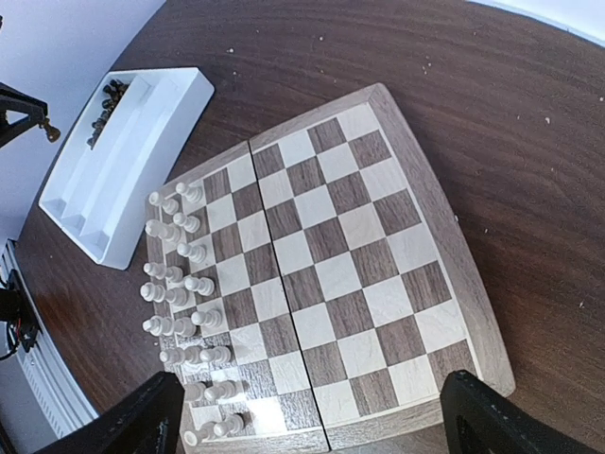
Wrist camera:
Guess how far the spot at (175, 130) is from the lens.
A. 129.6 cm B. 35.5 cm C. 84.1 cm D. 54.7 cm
B. 35.5 cm
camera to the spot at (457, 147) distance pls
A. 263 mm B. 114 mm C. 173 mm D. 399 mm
A. 263 mm
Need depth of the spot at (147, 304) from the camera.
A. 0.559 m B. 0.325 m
B. 0.325 m
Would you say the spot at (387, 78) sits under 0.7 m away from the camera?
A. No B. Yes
B. Yes
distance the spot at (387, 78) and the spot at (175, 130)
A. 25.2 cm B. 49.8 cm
A. 25.2 cm
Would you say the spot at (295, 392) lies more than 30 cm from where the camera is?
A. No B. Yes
A. No
